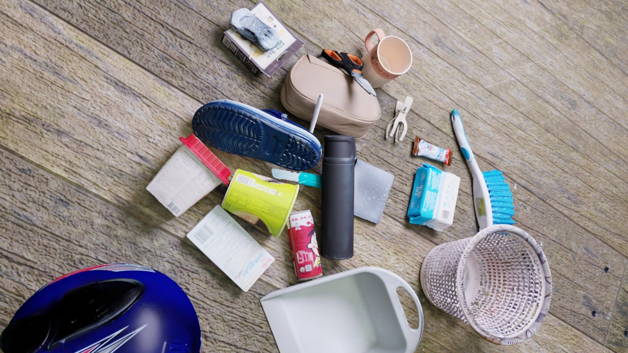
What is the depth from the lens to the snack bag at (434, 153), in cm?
104.5
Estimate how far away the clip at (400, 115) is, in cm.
101.8
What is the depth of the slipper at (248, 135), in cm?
86.6
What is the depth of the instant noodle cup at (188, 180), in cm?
81.6
